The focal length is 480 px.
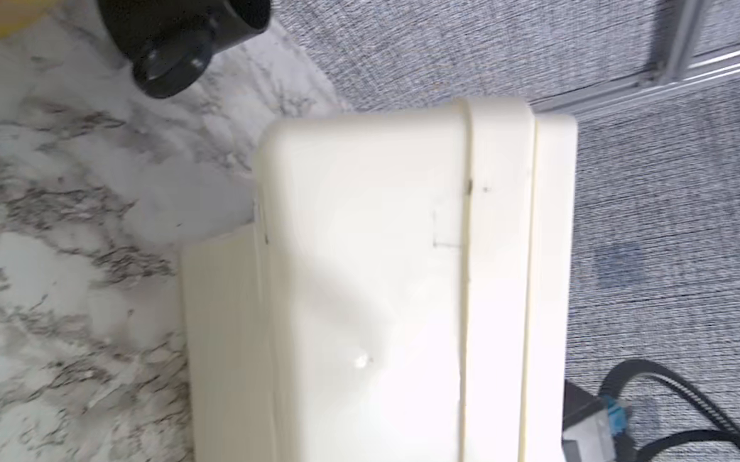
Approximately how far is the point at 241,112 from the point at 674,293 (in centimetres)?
68.2

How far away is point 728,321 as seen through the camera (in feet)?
2.383

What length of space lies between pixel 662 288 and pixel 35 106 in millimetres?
825

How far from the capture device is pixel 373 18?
2.127 ft

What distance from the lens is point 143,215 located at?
0.330m

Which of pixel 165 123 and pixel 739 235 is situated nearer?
pixel 165 123

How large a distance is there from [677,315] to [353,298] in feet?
2.575

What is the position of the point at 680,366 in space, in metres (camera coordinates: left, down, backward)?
(-0.457, 0.192, -0.734)

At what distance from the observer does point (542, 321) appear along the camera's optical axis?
0.144 meters

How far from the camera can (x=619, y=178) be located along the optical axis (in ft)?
2.717

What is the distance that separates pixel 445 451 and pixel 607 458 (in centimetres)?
8.9

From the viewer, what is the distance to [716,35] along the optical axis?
0.761 meters

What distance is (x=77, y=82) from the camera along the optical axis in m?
0.300

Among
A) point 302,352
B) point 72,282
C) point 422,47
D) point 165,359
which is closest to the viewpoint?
point 302,352

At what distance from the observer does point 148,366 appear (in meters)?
0.309

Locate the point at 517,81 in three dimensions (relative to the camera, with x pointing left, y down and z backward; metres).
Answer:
(-0.232, -0.220, -0.817)

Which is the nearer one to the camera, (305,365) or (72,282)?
(305,365)

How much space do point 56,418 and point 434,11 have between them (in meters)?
0.604

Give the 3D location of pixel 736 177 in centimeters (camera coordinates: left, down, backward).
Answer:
(-53.8, -7.0, -76.8)

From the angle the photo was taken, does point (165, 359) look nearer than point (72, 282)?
No

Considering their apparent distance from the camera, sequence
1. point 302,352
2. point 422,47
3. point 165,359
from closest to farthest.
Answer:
point 302,352, point 165,359, point 422,47

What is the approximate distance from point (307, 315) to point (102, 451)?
0.229m

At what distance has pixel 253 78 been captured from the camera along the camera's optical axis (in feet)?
1.653
